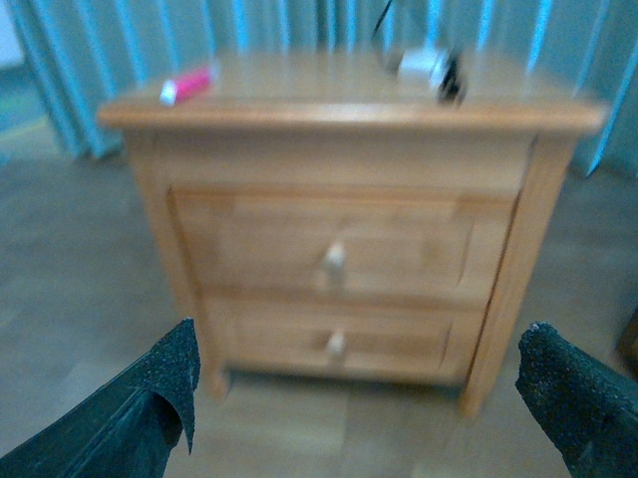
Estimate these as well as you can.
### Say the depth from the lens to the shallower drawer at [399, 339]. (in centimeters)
~53.3 cm

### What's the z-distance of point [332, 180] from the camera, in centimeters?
~41.4 cm

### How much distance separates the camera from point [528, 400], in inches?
~3.8 in

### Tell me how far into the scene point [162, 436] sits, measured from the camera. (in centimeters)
~8.1 cm

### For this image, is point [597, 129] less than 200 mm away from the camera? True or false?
False

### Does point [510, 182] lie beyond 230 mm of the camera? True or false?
True

